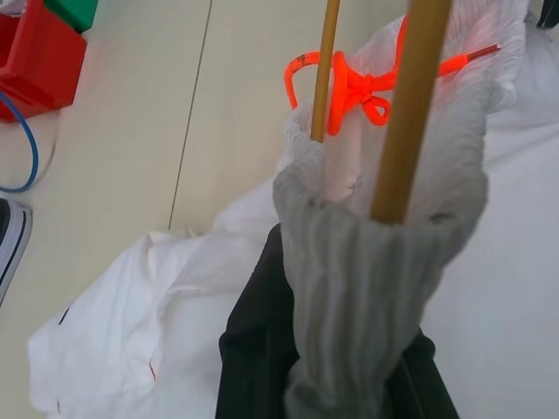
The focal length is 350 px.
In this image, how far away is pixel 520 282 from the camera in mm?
171

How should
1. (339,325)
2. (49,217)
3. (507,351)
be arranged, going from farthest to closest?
(49,217)
(507,351)
(339,325)

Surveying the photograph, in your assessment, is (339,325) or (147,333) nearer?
(339,325)

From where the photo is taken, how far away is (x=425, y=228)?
0.066 metres

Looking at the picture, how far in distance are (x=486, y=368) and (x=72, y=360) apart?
0.263m

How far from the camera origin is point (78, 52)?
17.80 inches

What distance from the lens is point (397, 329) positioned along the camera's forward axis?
64 millimetres

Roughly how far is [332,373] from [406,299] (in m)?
0.019

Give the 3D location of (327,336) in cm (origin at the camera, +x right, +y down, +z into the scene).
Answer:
(0.9, 2.3, 6.2)

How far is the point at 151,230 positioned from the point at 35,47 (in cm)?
28.3

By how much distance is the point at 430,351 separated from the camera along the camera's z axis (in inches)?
2.70

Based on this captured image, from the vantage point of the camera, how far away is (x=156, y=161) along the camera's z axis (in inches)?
13.15

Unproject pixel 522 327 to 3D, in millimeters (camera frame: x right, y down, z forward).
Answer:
(119, 57, 165)

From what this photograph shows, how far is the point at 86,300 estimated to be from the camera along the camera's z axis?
0.847ft

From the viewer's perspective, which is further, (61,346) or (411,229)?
(61,346)

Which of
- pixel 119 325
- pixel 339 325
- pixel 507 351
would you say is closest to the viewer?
pixel 339 325

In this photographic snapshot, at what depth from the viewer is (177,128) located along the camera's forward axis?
1.097 ft

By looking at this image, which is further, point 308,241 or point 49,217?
point 49,217

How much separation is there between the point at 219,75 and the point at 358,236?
12.14 inches

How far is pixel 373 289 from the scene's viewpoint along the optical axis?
6.2 centimetres

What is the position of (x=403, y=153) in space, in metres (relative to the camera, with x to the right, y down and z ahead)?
(0.024, -0.011, 0.065)

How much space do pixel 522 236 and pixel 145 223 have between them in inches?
11.15
